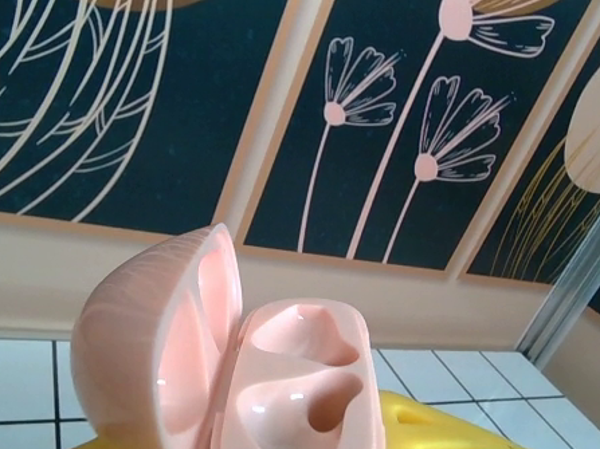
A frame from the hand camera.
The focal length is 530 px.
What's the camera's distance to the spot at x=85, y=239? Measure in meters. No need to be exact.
Approximately 0.51 meters.
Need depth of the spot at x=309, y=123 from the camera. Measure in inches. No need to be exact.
Approximately 21 inches.
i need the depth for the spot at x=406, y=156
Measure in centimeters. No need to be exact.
Approximately 61 centimeters.
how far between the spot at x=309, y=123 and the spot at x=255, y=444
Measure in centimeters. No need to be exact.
Approximately 50 centimeters.
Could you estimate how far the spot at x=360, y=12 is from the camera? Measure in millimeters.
Approximately 502 millimeters.
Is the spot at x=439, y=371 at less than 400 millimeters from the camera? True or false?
False.
